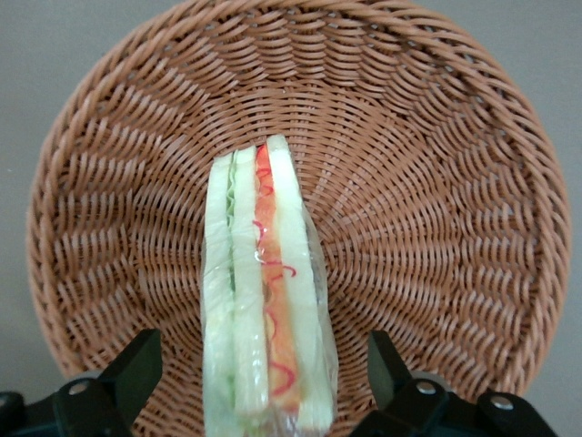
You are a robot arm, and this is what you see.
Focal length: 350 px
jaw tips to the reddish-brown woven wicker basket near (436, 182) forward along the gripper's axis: 0.07 m
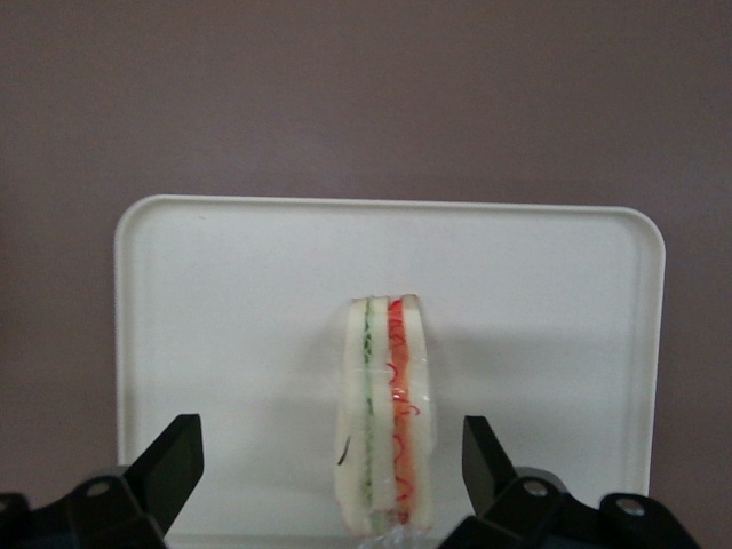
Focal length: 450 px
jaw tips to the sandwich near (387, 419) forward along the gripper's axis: 0.08 m
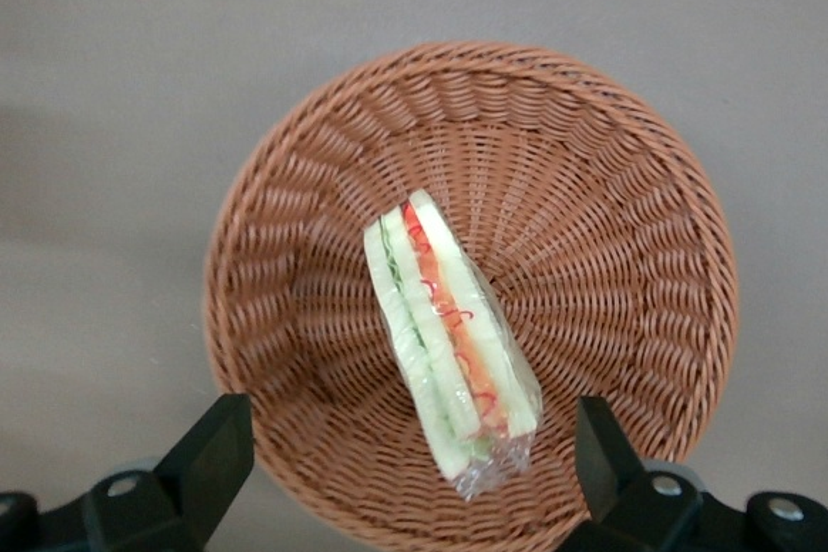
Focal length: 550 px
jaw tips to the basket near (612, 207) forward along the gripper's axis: 0.18 m
